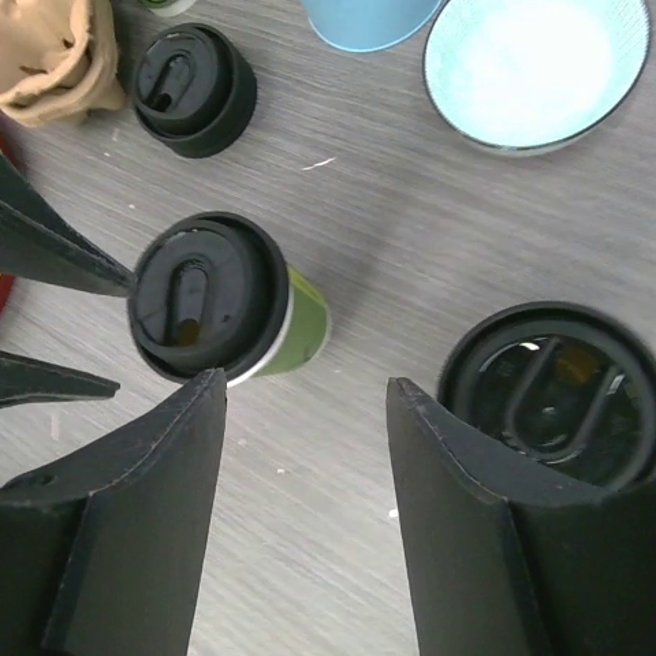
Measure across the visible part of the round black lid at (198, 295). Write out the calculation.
Real size ≈ 7.5 cm
Edge pixels: (129, 310), (273, 281)
Apparent size = √((273 − 129)² + (310 − 281)²) = 147 px
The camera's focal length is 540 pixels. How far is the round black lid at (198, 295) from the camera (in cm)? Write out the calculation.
Depth = focal length × real size / apparent size = 540 × 7.5 / 147 = 27.6 cm
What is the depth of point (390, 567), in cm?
33.0
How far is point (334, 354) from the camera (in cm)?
35.8
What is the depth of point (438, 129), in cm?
35.2
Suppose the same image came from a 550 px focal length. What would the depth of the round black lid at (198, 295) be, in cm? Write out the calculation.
Depth = focal length × real size / apparent size = 550 × 7.5 / 147 = 28.1 cm
